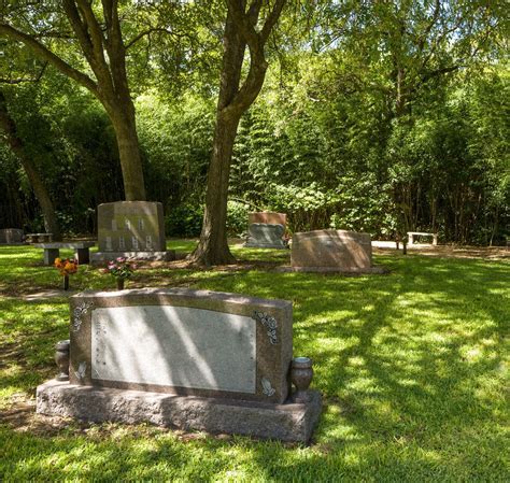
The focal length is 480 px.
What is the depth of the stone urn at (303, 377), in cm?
333.6
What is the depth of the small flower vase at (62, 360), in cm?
374.2
